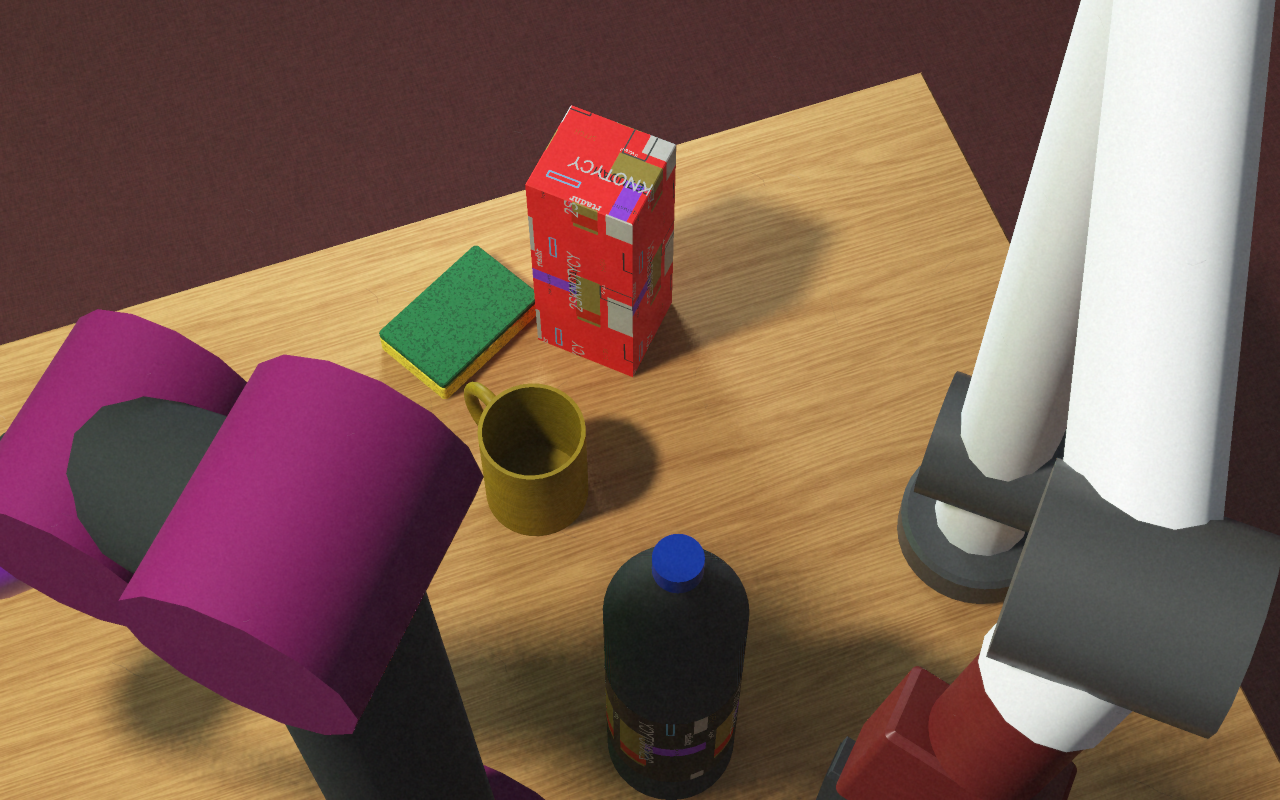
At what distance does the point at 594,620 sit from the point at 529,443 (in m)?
0.15

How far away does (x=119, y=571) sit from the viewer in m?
0.95

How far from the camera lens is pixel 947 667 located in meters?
1.50

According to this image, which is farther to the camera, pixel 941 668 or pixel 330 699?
pixel 941 668

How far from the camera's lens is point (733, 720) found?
1382 millimetres

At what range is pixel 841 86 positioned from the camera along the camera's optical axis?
2699mm

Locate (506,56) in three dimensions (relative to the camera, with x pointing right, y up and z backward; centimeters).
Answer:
(-17.2, 44.2, -272.0)

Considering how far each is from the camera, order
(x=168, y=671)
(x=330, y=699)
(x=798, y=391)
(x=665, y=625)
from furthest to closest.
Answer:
(x=798, y=391)
(x=168, y=671)
(x=665, y=625)
(x=330, y=699)

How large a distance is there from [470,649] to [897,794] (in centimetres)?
58.6

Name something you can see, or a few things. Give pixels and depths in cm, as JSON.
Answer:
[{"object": "box", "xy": [602, 239], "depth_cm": 145.1}, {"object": "sponge", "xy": [459, 322], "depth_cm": 160.0}]

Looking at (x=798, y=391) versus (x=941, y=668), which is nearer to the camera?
(x=941, y=668)

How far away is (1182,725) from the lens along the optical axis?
0.85 m

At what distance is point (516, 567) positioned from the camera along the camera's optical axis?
1532 millimetres

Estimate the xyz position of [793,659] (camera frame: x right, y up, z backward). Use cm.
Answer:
(10.9, -18.4, -149.9)

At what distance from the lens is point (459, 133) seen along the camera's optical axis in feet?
8.74

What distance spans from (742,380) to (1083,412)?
75.0 cm

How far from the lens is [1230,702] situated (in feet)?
2.71

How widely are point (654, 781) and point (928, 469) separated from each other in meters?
0.28
